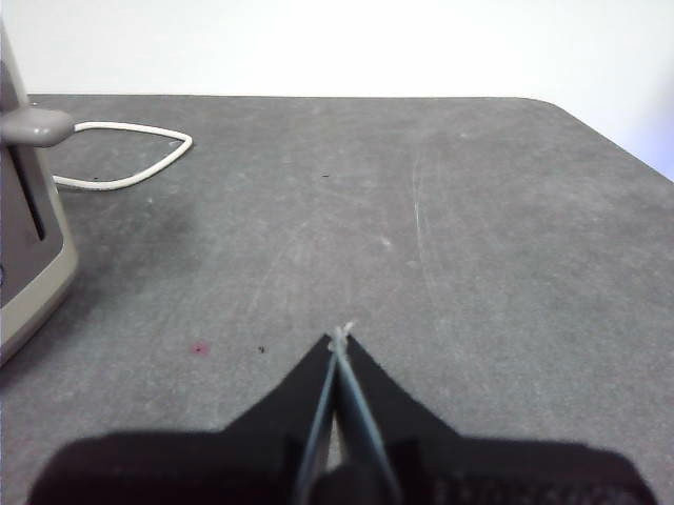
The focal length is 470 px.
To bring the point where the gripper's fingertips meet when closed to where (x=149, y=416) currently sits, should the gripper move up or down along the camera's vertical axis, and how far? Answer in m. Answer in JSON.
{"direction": "down", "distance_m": 0.060}

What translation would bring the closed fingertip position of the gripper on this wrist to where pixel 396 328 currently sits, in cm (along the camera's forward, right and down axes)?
(17.5, 3.4, 2.5)

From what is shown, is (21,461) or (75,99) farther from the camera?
(75,99)

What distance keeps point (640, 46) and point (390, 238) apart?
60.4 centimetres

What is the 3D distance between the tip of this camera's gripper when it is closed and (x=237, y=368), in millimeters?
160

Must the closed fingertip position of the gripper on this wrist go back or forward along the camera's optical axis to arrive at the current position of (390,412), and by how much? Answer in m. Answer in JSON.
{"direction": "back", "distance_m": 0.046}

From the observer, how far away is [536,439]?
24.6 centimetres

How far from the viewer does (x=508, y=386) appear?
10.76 inches

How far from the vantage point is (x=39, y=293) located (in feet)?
0.892

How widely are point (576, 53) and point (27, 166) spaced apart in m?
0.748

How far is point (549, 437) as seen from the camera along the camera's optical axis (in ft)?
0.810

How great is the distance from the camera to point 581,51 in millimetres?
724

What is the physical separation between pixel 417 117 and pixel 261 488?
665 mm

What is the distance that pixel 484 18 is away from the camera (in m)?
0.691

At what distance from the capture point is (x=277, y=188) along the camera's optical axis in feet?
1.539

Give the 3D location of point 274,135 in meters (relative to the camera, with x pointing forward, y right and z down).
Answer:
(0.593, -0.088, -0.145)

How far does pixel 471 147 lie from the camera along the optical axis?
0.584 metres

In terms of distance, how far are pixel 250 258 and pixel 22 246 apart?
15.0 centimetres

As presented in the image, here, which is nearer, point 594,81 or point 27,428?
point 27,428

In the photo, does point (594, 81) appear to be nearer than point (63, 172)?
No

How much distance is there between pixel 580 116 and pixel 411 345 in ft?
2.162

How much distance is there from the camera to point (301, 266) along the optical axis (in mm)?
362

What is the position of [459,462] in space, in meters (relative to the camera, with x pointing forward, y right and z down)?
(0.055, 0.013, 0.024)

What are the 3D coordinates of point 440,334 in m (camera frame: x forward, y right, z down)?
(0.307, 0.062, 0.054)

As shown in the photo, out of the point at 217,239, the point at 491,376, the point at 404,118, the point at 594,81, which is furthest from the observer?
the point at 594,81

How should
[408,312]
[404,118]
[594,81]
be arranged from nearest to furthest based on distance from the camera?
[408,312] → [404,118] → [594,81]

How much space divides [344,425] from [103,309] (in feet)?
0.839
